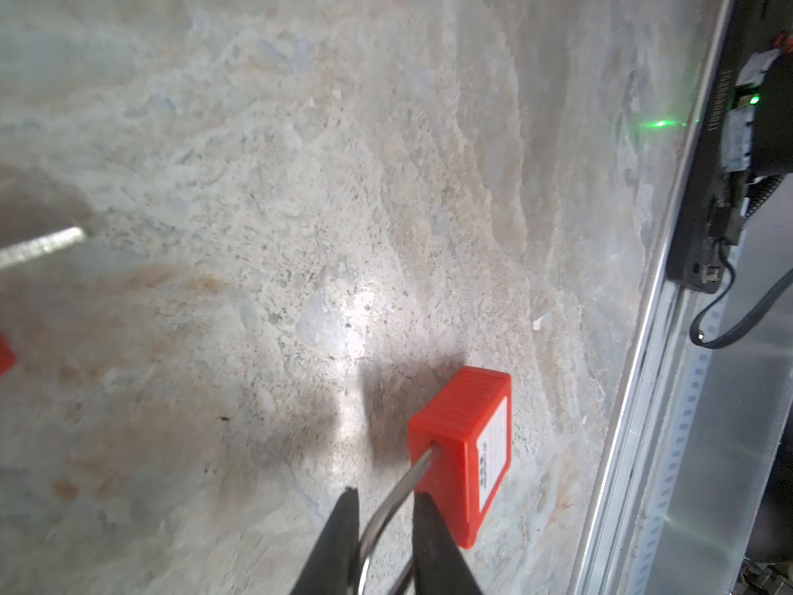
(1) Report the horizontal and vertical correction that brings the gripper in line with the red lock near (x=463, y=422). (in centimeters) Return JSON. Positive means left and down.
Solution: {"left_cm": -2.5, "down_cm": -1.4}
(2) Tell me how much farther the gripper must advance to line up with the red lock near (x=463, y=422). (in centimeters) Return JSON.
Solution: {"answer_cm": 1.7}
